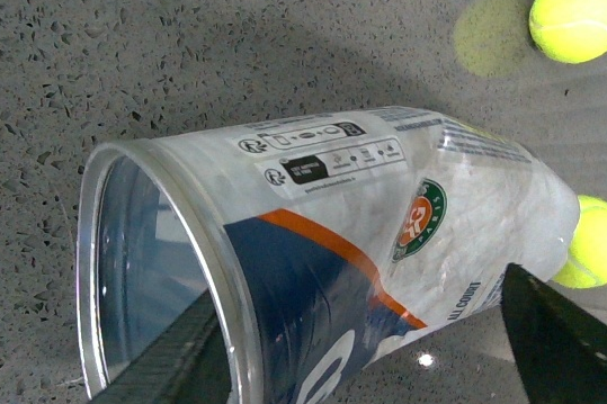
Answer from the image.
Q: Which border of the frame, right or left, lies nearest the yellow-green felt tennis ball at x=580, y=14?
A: Right
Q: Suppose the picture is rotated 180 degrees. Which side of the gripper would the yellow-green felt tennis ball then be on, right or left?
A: Left
